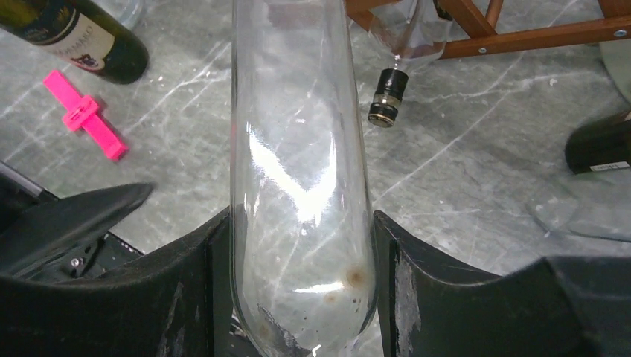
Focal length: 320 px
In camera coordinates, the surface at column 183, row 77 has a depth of 43.8 centimeters.
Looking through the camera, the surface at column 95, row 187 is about 43.4 centimeters away.
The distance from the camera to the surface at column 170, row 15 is 44.8 centimeters.
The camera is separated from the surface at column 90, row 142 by 44.0 centimeters.
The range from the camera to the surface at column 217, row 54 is 43.7 centimeters.
